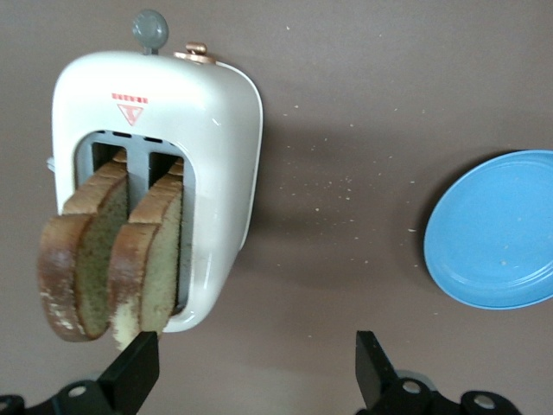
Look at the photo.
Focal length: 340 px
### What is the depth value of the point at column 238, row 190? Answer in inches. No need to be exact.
about 11 in

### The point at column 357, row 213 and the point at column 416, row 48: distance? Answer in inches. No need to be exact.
about 7 in

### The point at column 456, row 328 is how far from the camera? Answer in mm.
about 455 mm

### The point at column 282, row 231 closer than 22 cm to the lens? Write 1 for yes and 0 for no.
0

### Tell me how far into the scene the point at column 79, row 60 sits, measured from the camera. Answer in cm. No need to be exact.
about 22 cm

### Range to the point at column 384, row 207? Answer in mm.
about 398 mm

